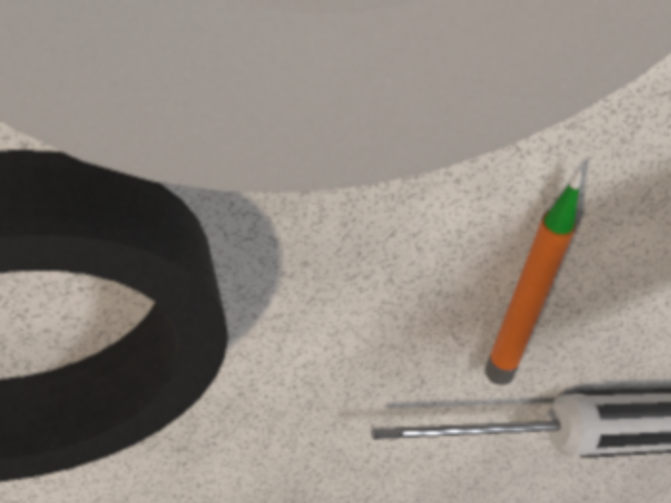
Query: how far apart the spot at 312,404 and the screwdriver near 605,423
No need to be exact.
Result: approximately 10 centimetres
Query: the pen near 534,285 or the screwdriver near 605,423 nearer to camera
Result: the pen
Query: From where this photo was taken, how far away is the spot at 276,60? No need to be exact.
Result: approximately 25 centimetres
